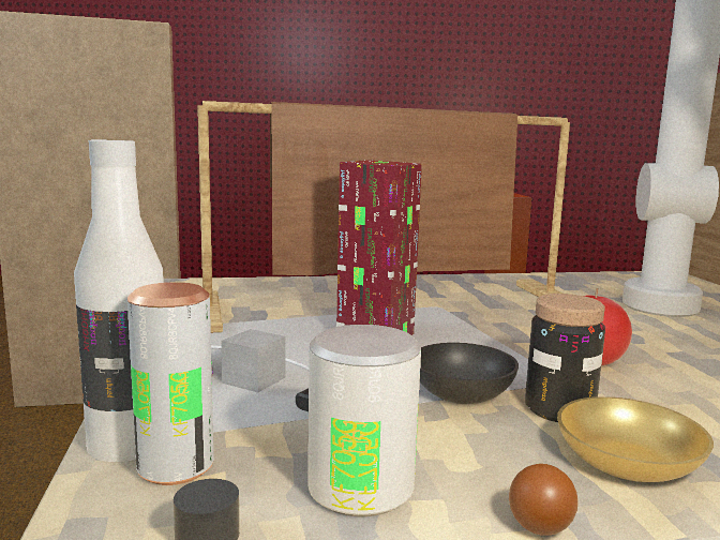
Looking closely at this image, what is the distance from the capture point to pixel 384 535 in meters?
0.40

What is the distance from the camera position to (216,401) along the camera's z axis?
1.930ft

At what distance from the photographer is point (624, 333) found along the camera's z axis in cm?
66.0

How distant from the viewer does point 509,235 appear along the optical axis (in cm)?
91.3

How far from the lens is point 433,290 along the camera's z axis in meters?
1.00

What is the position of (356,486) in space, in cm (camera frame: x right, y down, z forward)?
(-0.2, 13.8, 40.9)

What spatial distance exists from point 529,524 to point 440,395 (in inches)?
7.81

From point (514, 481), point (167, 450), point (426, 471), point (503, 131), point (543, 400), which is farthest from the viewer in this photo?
point (503, 131)

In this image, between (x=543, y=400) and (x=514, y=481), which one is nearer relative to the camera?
(x=514, y=481)

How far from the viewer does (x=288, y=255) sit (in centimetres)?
84.6

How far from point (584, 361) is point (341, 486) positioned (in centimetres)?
24.6

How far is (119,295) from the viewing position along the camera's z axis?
17.95 inches

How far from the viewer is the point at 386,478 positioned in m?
0.41

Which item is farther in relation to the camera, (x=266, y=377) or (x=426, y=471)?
(x=266, y=377)

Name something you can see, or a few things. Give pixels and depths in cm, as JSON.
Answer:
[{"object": "can", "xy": [362, 418], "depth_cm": 39.8}, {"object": "jar", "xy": [564, 353], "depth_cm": 53.6}, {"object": "bowl", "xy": [634, 438], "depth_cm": 51.6}]

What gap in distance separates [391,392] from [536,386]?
0.21 meters

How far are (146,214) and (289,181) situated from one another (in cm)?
160.6

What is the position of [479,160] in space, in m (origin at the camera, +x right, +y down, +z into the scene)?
(0.166, -0.152, 0.883)
